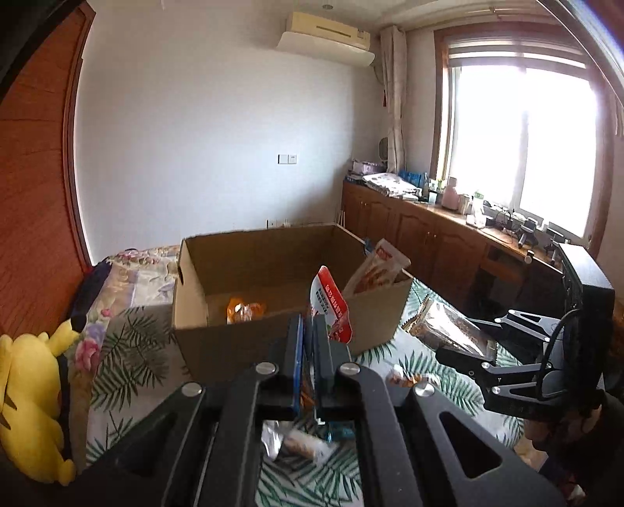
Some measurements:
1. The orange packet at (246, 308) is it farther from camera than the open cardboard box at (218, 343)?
Yes.
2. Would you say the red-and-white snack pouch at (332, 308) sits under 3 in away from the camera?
No.
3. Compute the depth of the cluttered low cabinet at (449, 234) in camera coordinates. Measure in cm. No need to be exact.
129 cm.
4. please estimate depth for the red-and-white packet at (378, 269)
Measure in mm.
352 mm.
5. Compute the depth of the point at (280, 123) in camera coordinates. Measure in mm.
1798 mm.
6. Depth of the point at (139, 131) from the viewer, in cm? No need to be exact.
132 cm.
